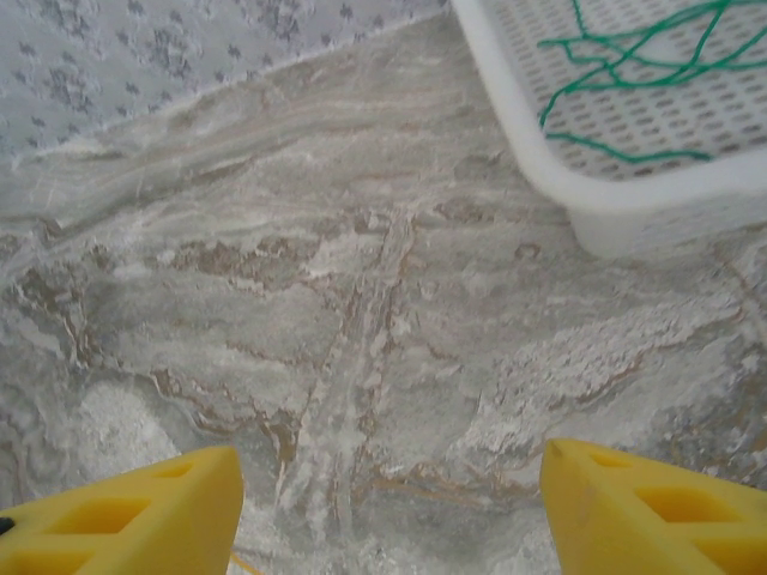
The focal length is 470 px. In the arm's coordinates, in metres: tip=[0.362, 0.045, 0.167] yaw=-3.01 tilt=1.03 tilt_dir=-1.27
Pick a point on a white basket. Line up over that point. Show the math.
White basket: at (629, 209)
Spot straight below the gripper: (480, 530)
Error right in the image ≈ 0.074 m
Error up in the image ≈ 0.087 m
Image right, in the arm's axes = (cos(yaw), sin(yaw)) = (cos(-3.01), sin(-3.01)) = (-0.991, -0.131)
Image up, in the arm's axes = (-sin(yaw), cos(yaw)) = (0.131, -0.991)
Move = error right · image right + error up · image up = 0.074 · (-0.991, -0.131) + 0.087 · (0.131, -0.991) = (-0.062, -0.096) m
New position = tip + move = (0.362, 0.045) + (-0.062, -0.096) = (0.300, -0.051) m
Distance to move = √((-0.062)² + (-0.096)²) = 0.114 m
Already lined up (within 0.02 m)? 0.114 ≥ 0.02, so no
